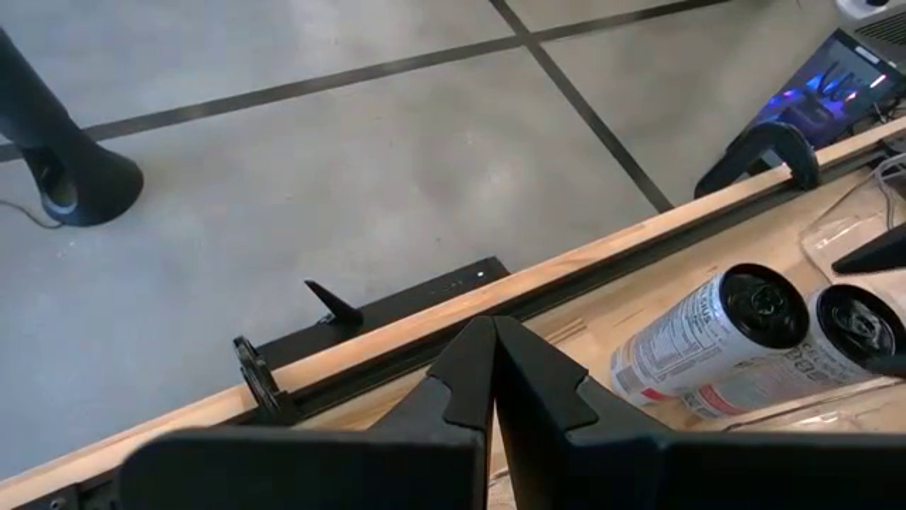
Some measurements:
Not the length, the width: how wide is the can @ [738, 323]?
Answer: ~55 millimetres.
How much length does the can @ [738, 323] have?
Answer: ~148 millimetres.
